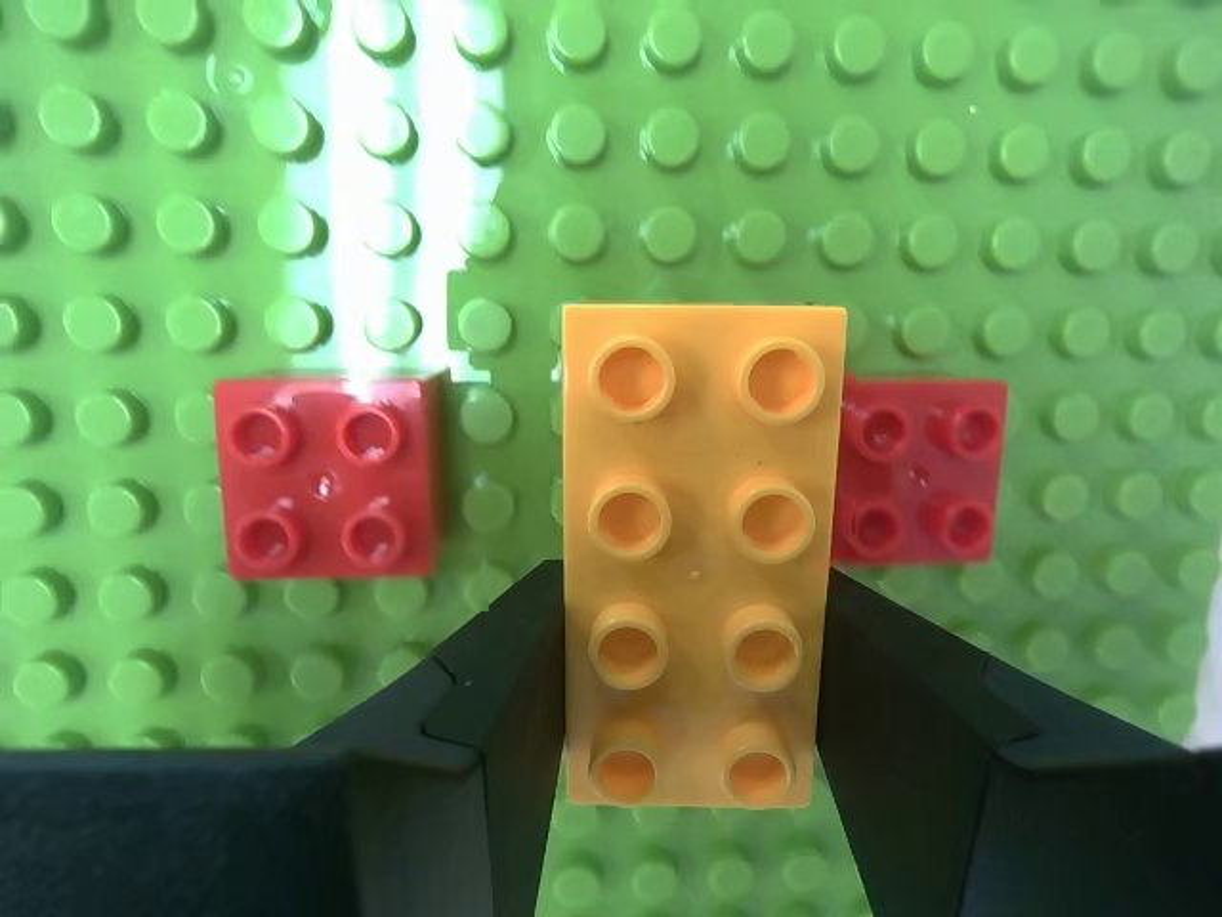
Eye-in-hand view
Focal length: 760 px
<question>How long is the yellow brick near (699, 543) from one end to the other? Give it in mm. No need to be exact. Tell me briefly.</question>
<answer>Maybe 63 millimeters.</answer>
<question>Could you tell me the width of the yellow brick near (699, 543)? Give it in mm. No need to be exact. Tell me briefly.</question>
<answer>32 millimeters or so.</answer>
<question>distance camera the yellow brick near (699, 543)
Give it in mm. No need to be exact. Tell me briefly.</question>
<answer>I'd say 89 millimeters.</answer>
